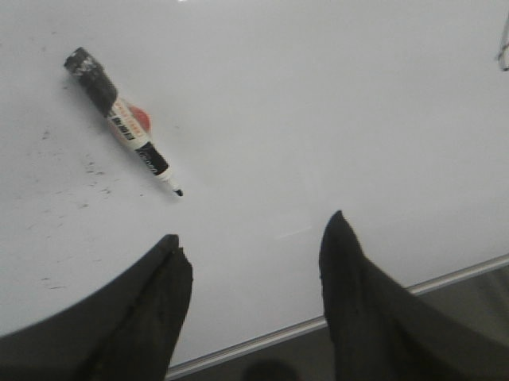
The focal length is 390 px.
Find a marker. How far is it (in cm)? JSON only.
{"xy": [128, 121], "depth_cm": 29.5}
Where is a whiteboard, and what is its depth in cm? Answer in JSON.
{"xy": [296, 110], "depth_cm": 35.4}
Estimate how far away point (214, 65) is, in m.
0.321
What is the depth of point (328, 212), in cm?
40.6
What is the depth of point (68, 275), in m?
0.361
